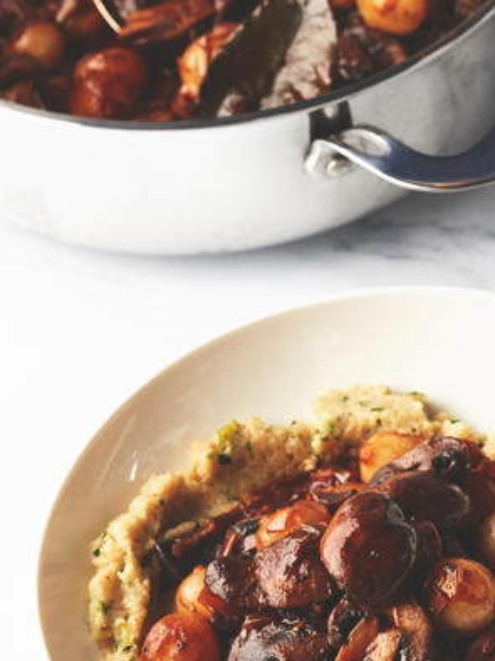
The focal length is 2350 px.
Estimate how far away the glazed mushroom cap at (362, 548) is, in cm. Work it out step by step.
Edge pixels: (334, 514), (403, 584)
Actual size ≈ 3.0 cm
Size in the image = √((403 - 334)² + (584 - 514)²) = 98 px
Depth = focal length × actual size / size in the image = 2350 × 3.0 / 98 = 71.9 cm
